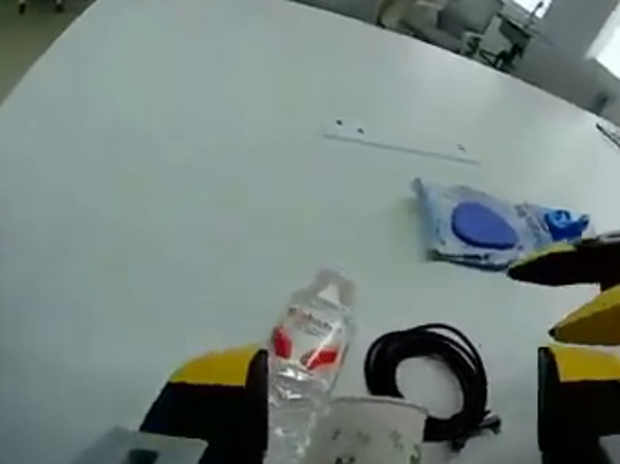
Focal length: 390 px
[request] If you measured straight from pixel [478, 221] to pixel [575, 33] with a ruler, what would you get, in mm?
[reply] approx 2919 millimeters
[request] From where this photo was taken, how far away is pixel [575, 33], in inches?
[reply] Approximately 85.9 inches.
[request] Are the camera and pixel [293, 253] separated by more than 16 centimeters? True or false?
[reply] True
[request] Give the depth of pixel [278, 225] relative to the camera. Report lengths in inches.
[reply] Close to 15.1 inches.
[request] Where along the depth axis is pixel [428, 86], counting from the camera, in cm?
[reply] Close to 77.2 centimeters.
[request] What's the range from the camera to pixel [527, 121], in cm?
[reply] I'd estimate 86.9 centimeters.
